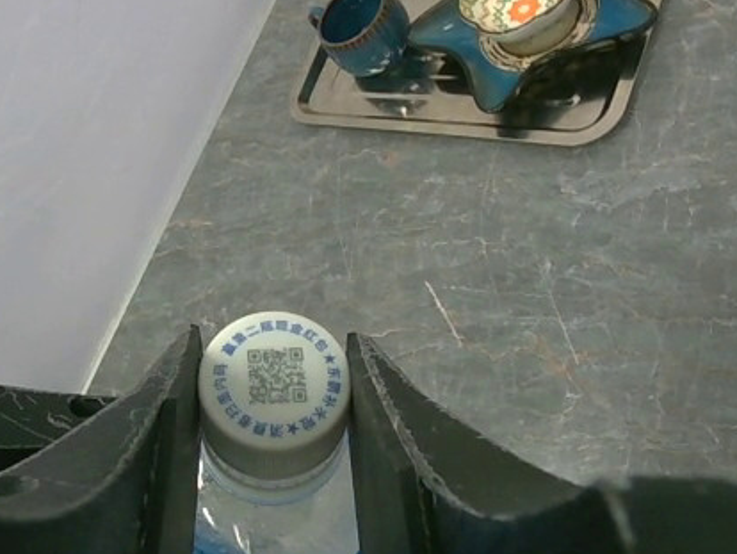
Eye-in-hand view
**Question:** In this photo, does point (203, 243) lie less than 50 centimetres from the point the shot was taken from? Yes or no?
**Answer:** No

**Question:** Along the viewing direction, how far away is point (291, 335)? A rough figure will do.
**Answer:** Roughly 14 centimetres

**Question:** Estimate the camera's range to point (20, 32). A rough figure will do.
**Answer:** Roughly 67 centimetres

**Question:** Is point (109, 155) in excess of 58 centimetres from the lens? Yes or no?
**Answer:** Yes

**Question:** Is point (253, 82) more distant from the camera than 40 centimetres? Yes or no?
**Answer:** Yes

